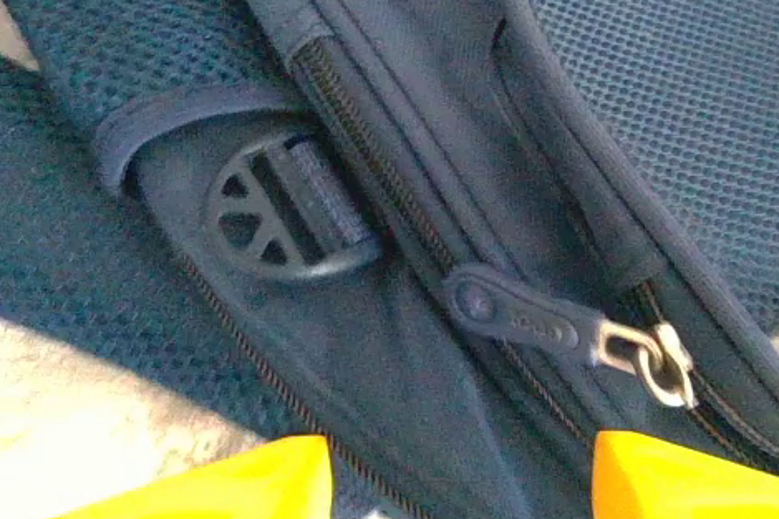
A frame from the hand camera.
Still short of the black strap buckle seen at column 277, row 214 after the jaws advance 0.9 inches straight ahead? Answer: yes
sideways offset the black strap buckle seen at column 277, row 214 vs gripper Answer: The TCP must translate sideways to align with the black strap buckle seen at column 277, row 214, by 0.036 meters to the left.
